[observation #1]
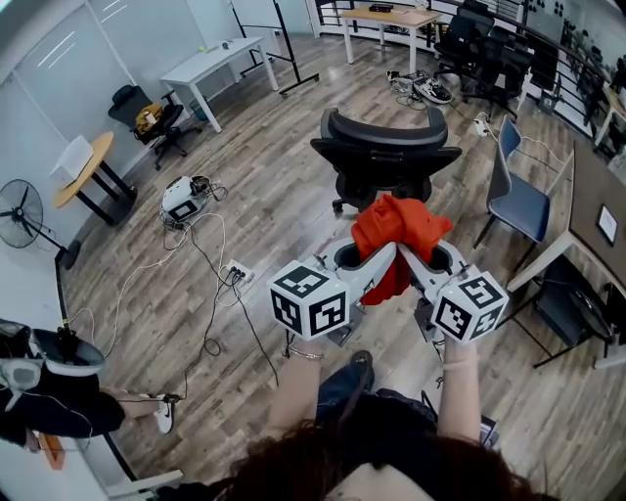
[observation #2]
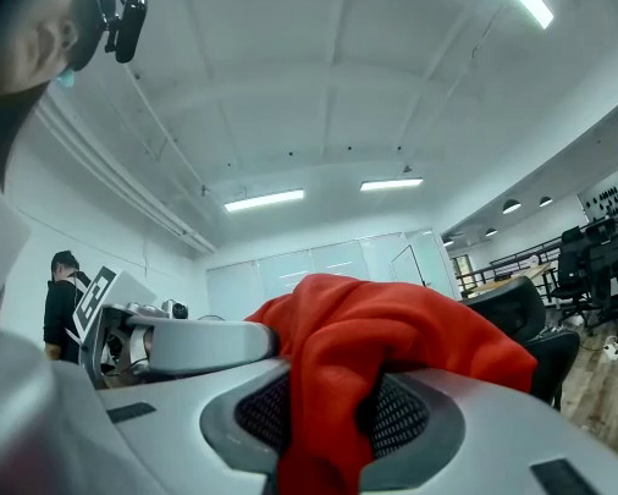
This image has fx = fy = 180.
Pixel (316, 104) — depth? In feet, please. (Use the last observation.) Somewhere near 8.0 feet.
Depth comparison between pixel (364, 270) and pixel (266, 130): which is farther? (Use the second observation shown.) Pixel (364, 270) is further away.
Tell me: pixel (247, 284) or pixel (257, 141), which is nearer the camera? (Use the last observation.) Pixel (257, 141) sits closer.
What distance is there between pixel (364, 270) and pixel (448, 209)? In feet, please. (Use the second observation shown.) They're about 8.6 feet apart.
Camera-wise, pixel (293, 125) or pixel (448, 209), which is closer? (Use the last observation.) Pixel (293, 125) is in front.
